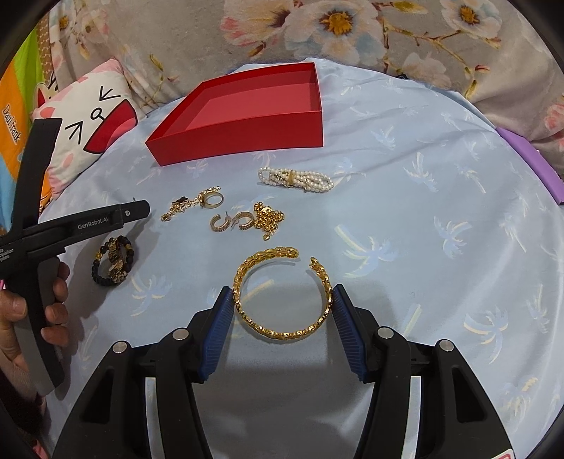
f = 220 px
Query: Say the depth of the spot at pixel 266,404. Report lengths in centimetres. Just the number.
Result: 9.4
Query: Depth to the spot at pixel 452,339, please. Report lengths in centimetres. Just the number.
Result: 9.5
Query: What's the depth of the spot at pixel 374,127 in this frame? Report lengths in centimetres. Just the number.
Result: 25.4
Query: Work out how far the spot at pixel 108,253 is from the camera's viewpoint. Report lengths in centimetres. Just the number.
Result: 18.2
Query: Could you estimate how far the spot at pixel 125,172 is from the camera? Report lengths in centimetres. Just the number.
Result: 30.3
